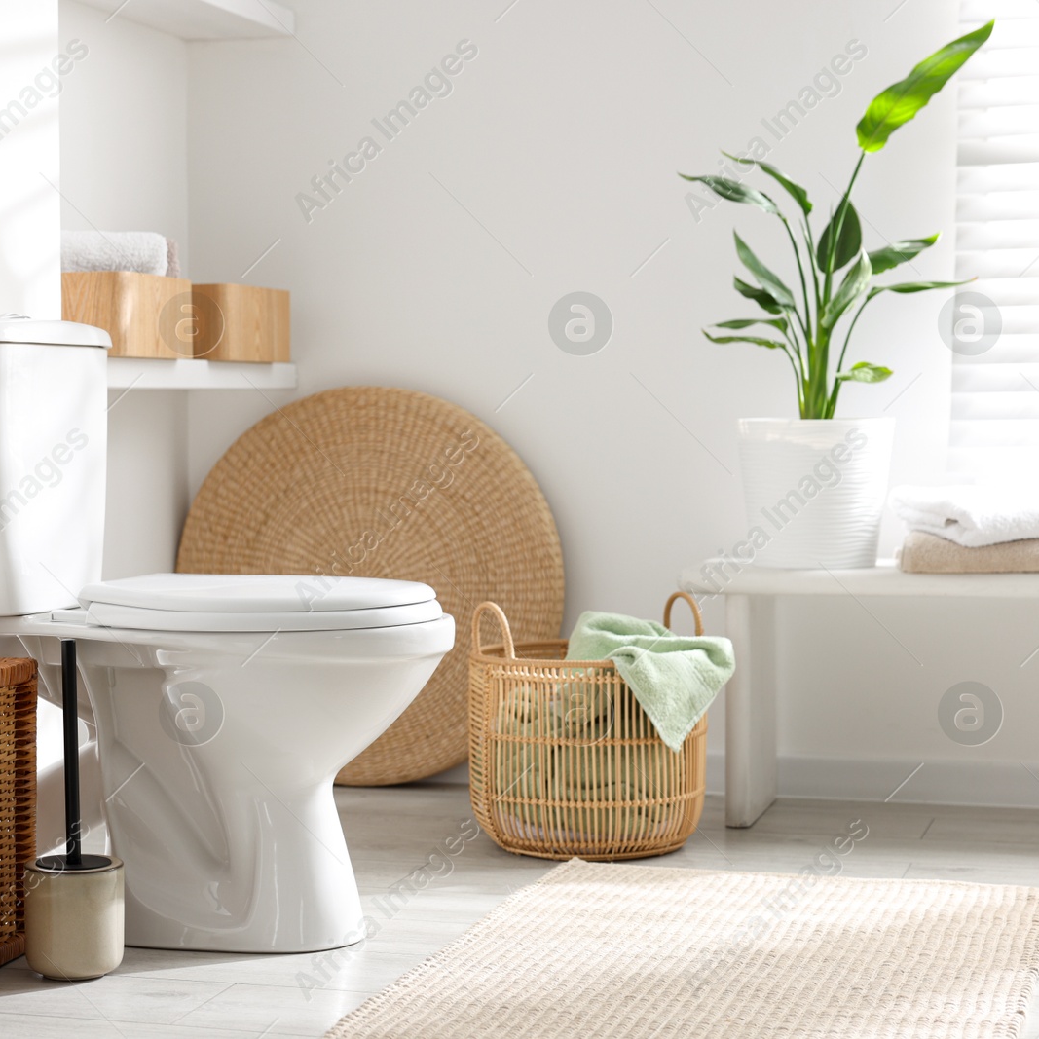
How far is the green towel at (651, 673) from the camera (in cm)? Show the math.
Edge pixels: (582, 613), (711, 704)
Actual size: about 23.6 cm
Size in the image = sqrt((711 - 582)^2 + (704 - 613)^2) = 158 px
Focal length: about 1640 px
Distance = focal length * actual size / size in the image = 1640 * 23.6 / 158 = 245.0 cm
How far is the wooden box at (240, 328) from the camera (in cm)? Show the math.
Edge pixels: (193, 323), (289, 323)
Actual size: about 17.0 cm
Size in the image = 289 - 193 = 96 px
Distance = focal length * actual size / size in the image = 1640 * 17.0 / 96 = 290.4 cm
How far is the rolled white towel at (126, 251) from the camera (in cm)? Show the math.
Edge pixels: (61, 249), (177, 255)
Actual size: about 18.2 cm
Size in the image = sqrt((177 - 61)^2 + (255 - 249)^2) = 116 px
Distance = focal length * actual size / size in the image = 1640 * 18.2 / 116 = 257.3 cm
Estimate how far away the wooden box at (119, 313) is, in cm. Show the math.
Edge pixels: (62, 316), (192, 316)
Actual size: about 20.3 cm
Size in the image = 192 - 62 = 130 px
Distance = focal length * actual size / size in the image = 1640 * 20.3 / 130 = 256.1 cm
